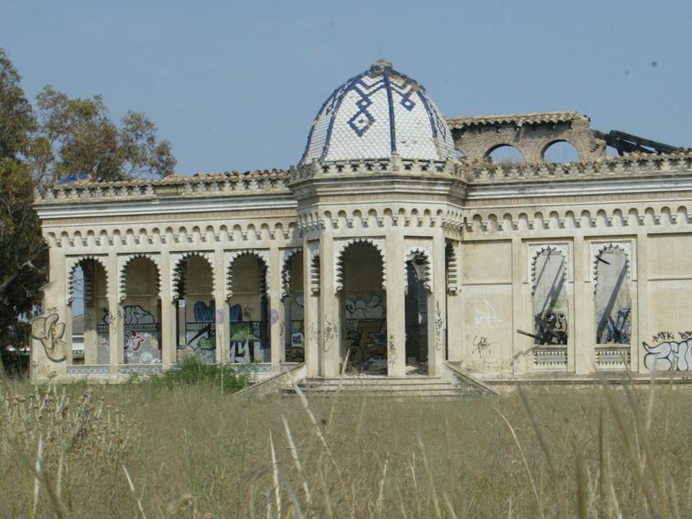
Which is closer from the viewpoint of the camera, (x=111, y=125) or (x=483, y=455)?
(x=483, y=455)

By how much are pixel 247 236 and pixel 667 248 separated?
10729 mm

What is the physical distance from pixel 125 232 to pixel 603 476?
29.6 m

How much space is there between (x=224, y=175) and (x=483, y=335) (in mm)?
8234

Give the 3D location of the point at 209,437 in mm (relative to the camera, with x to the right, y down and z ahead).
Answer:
(-1123, 1467, 9430)

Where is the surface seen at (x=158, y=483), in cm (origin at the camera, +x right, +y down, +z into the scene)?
(-124, 148, 758)

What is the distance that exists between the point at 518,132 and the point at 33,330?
14990mm

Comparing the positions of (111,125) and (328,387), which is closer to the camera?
(328,387)

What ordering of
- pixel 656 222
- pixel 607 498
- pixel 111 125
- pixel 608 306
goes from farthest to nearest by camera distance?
pixel 111 125
pixel 608 306
pixel 656 222
pixel 607 498

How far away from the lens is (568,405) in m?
16.3

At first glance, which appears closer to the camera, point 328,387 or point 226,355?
point 328,387

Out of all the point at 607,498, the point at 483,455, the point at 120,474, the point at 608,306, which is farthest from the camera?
the point at 608,306

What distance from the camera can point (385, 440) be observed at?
10023 mm

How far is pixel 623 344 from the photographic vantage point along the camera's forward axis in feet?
87.2

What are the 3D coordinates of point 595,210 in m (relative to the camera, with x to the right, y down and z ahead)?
(6.01, -1.19, 27.24)

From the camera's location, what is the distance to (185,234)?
3040 cm

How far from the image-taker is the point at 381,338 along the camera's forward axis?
2961 centimetres

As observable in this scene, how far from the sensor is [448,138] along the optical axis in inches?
1111

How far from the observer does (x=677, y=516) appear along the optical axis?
2626 millimetres

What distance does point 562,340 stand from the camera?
3010 cm

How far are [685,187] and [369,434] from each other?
18.2m

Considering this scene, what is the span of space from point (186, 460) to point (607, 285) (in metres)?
25.9

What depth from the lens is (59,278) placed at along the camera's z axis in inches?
1235
